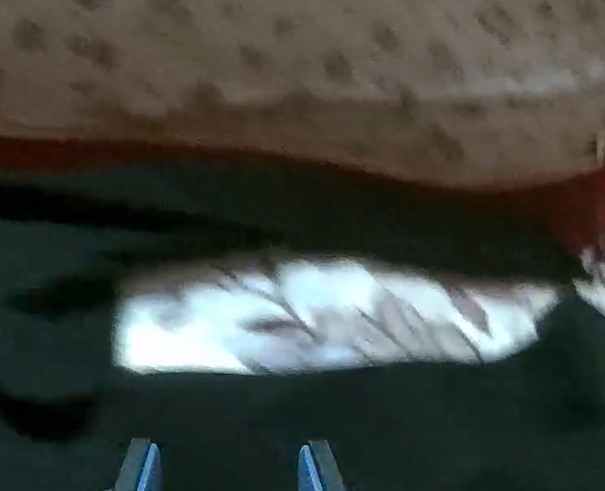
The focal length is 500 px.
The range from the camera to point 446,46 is 18.3 in.
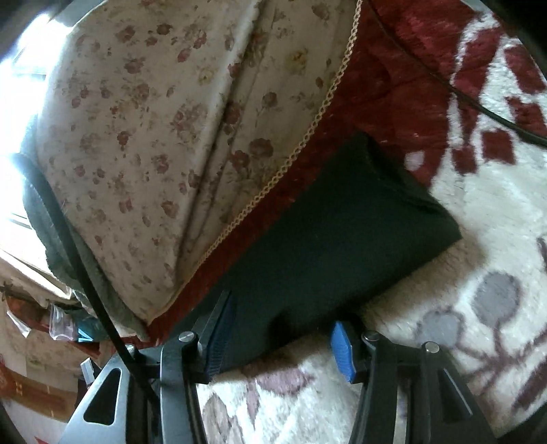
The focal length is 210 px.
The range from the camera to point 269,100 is 6.5 in.
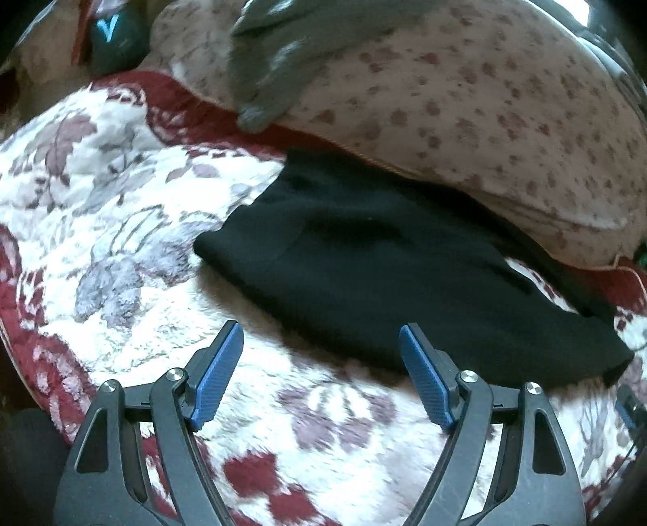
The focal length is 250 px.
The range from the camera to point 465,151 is 12.6 in.
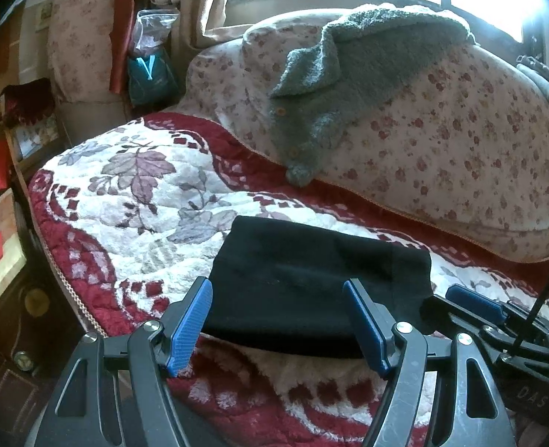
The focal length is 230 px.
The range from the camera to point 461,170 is 15.7 in.
